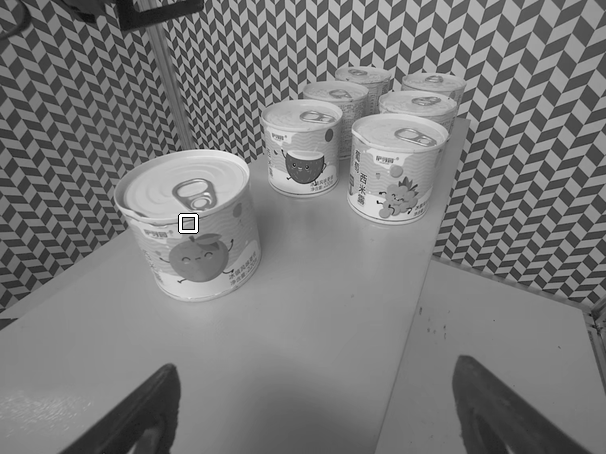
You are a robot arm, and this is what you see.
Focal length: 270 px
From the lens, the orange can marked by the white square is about 13.7 cm away.
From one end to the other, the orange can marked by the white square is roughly 9.7 cm.
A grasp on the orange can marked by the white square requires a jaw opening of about 6.9 cm.
